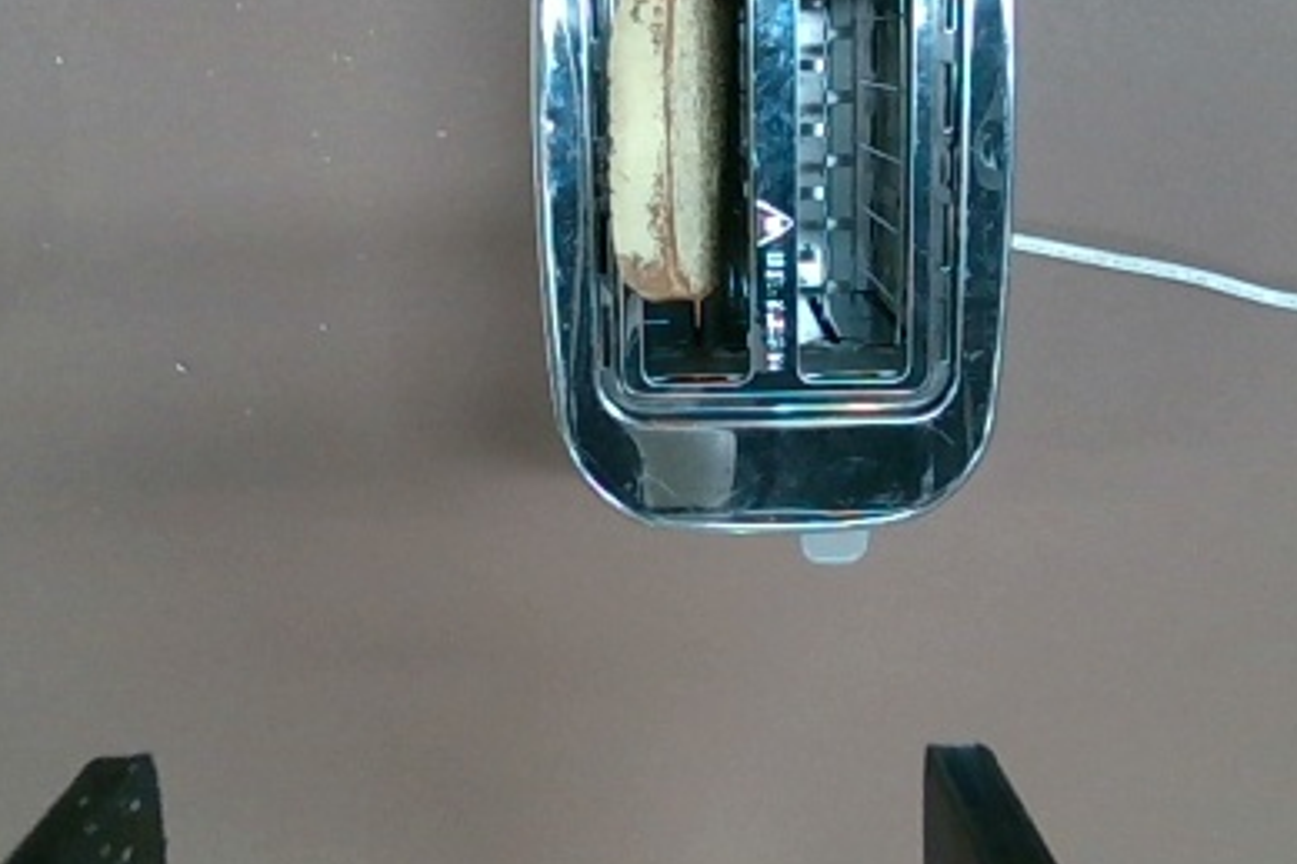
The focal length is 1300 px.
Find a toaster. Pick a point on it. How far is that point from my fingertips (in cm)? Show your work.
Where the fingertips would meet: at (546, 772), depth ≈ 16.4 cm
Toaster: at (775, 5), depth ≈ 40.9 cm
Forward = object depth − fingertip depth = 40.9 − 16.4 = 24.5 cm
Right of the fingertips ≈ 5.6 cm
Down from the fingertips ≈ -15.4 cm
Total distance = √(forward² + right² + down²) = √(24.5² + 5.6² + (-15.4)²) = 29.5 cm
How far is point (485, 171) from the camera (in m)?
0.601
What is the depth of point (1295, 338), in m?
0.600
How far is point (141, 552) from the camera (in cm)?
64.5
